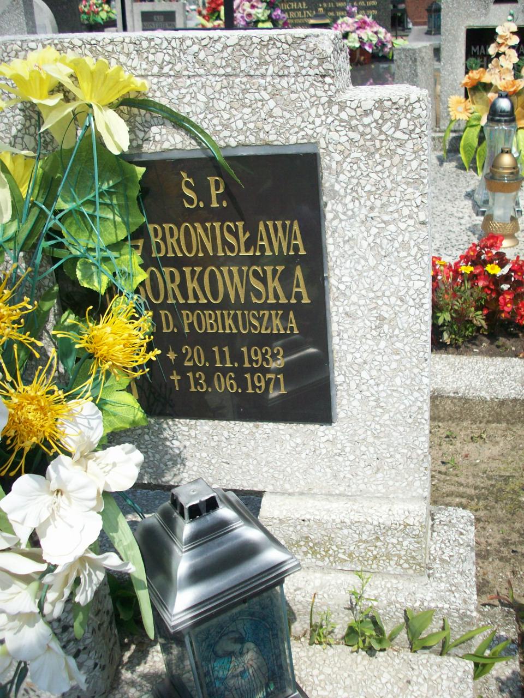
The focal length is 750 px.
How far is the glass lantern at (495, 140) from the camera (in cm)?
232.0
